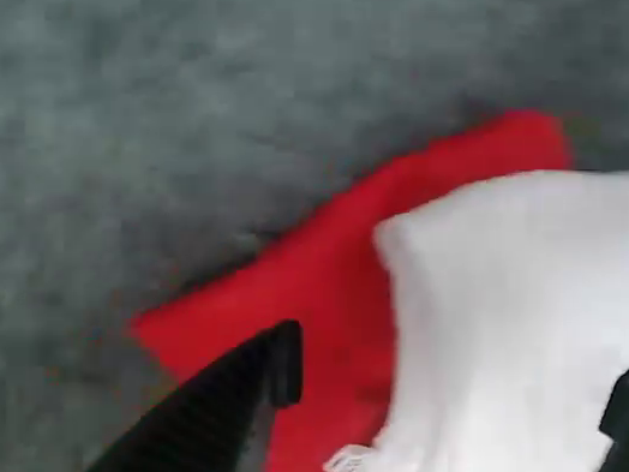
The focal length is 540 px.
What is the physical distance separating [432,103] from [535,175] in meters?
0.040

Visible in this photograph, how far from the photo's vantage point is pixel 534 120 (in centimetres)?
17.6

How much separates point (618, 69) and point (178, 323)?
0.547 ft

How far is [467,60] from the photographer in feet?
0.570

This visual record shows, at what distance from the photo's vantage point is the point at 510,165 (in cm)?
17.8

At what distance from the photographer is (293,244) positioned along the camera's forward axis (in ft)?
0.563

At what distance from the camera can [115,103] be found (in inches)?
6.25

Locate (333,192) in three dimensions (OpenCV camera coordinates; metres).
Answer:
(0.006, -0.014, 0.178)

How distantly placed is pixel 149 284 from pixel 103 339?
2.4cm

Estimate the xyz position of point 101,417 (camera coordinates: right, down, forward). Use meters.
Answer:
(-0.072, 0.061, 0.185)

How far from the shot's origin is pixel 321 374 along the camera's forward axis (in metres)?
0.182

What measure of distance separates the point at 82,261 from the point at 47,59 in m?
0.059

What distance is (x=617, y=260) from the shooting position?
0.184 metres

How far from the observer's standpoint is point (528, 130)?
17.6cm

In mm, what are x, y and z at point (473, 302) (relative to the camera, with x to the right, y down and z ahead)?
(52, 21, 176)

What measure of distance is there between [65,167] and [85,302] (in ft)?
0.139

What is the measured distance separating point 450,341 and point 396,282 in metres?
0.027

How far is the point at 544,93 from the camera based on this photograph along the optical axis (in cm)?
18.1
